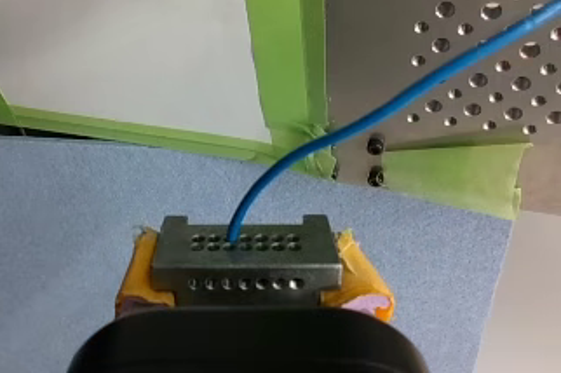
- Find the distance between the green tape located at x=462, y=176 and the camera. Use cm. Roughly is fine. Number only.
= 32
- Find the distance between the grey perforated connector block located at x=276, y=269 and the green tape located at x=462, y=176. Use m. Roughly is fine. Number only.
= 0.24
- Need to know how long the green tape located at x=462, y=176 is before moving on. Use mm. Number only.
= 77
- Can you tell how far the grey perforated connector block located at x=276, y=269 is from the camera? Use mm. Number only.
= 114
